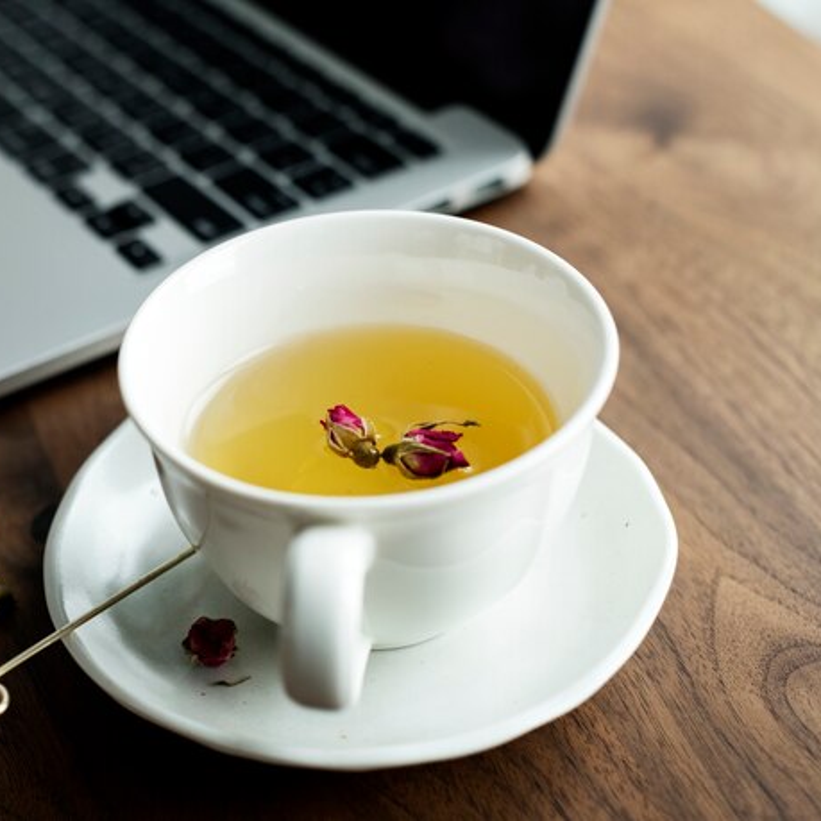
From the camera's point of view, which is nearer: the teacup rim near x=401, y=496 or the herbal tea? the teacup rim
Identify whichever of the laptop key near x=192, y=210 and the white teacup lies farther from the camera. the laptop key
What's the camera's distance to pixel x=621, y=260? 59.5 cm
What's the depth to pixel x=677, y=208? 62.1 cm
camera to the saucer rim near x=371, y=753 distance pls 39.8 cm
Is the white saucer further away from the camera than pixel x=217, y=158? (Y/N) N
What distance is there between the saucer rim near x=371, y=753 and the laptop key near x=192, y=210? 25.5 cm
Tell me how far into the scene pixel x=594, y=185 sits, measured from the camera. 63.8 cm
